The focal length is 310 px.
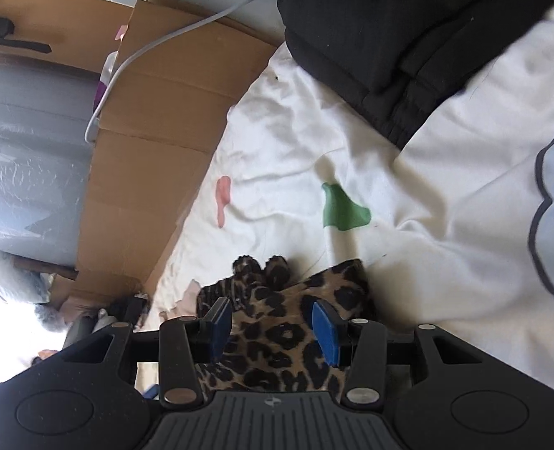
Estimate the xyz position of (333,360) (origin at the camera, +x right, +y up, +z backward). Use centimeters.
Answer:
(1.9, -4.5, -9.6)

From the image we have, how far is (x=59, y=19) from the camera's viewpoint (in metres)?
0.48

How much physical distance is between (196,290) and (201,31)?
0.38m

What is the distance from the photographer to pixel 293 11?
0.29 metres

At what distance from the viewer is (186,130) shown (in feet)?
1.63

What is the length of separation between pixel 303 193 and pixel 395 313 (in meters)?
0.14

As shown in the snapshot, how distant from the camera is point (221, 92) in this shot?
45.3 centimetres

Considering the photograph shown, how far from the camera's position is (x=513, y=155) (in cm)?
13.1

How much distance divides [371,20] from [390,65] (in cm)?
4.7

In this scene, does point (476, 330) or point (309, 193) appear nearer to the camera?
point (476, 330)

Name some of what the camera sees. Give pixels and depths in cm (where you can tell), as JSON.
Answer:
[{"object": "white cable", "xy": [161, 41]}, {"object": "bedspread", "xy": [444, 199], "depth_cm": 16.5}]

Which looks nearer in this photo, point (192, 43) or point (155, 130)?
point (192, 43)

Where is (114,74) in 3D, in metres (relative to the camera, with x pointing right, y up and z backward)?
(-0.234, 0.220, -0.366)

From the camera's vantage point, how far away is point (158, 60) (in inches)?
14.85

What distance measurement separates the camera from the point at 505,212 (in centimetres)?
12.4

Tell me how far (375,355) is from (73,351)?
0.08m

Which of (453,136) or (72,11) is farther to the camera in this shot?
(72,11)

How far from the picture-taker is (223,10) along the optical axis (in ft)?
1.15
